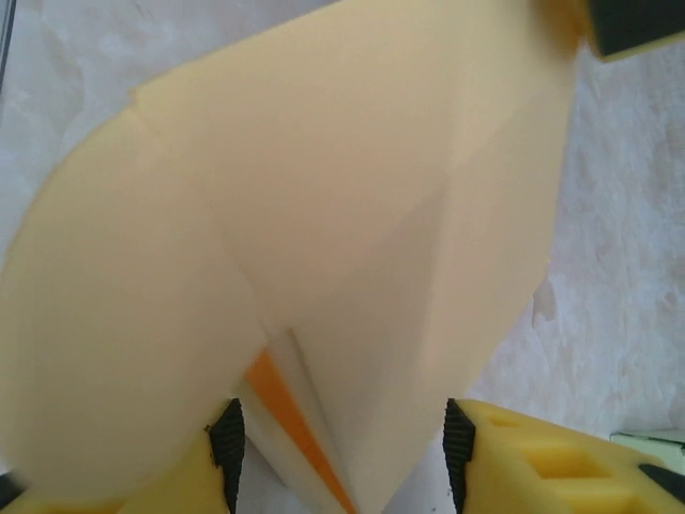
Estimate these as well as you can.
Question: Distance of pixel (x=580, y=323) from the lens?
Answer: 28.5 cm

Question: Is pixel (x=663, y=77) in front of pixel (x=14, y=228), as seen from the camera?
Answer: no

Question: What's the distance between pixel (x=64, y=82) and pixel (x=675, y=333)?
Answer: 45.7 cm

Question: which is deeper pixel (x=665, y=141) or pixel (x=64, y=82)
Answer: pixel (x=665, y=141)

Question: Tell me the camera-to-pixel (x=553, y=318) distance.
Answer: 27.0 cm

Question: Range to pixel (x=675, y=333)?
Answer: 36.0 cm

